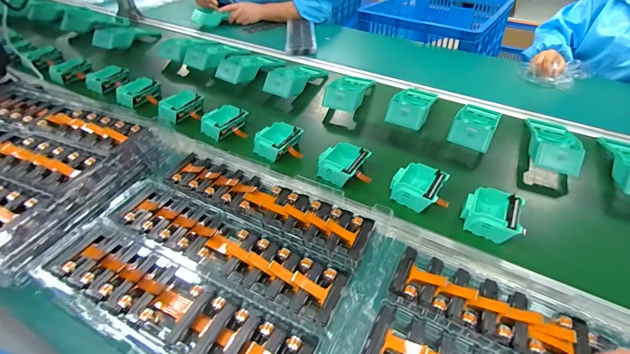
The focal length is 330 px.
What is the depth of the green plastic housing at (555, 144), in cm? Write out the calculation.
Opposite edges: (529, 141), (584, 157)
Real size: about 11.6 cm
Size in pixels = sqrt((584 - 529)^2 + (157 - 141)^2) = 57 px
Depth = focal length * real size / size in pixels = 330 * 11.6 / 57 = 67.2 cm
